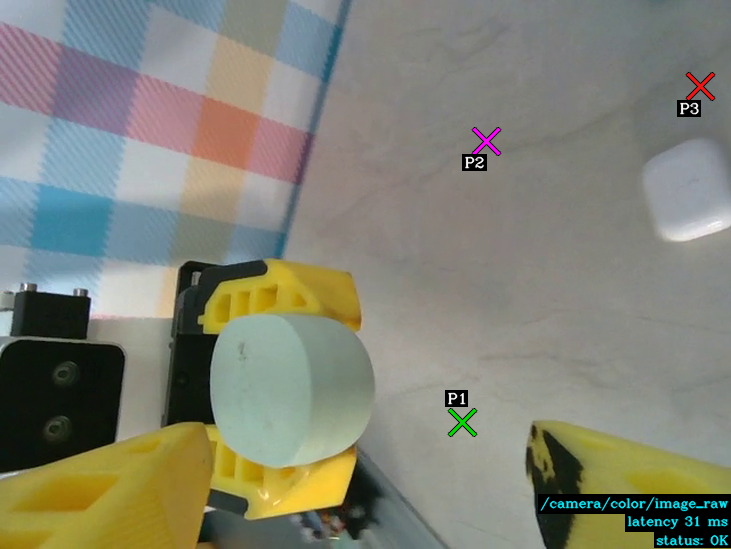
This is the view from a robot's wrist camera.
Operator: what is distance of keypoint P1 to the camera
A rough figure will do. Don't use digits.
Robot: Forty-one centimetres.
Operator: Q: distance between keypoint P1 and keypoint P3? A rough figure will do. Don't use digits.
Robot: Thirty-one centimetres.
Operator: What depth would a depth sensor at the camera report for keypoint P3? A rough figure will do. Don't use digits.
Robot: Twenty-nine centimetres.
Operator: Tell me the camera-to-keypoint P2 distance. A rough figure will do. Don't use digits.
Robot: Forty-two centimetres.
